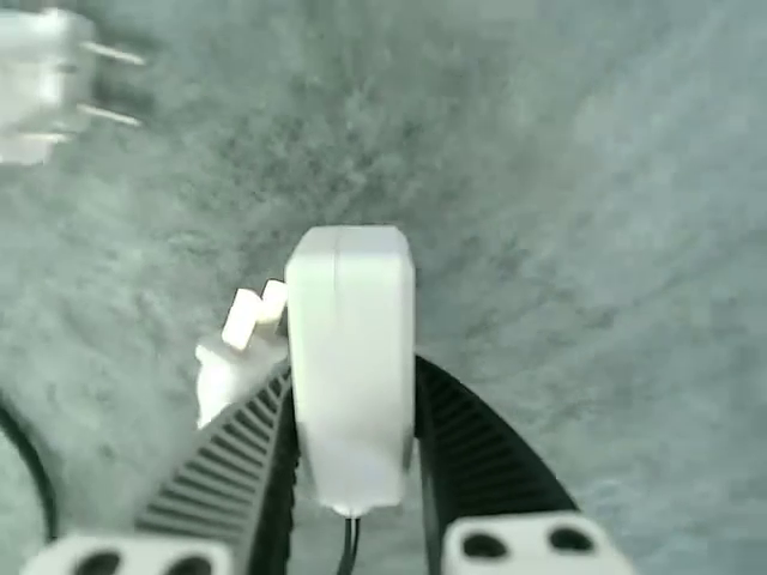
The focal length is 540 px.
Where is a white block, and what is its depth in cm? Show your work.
Pixel: (349, 301)
Edge pixels: (291, 371), (414, 371)
Span in the image = 414 - 291 = 123 px
True span ≈ 2.4 cm
Distance = focal length · true span / span in the image = 540 · 2.4 / 123 = 10.5 cm
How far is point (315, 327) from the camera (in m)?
0.102
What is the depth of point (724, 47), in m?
0.129
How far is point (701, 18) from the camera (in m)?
0.127
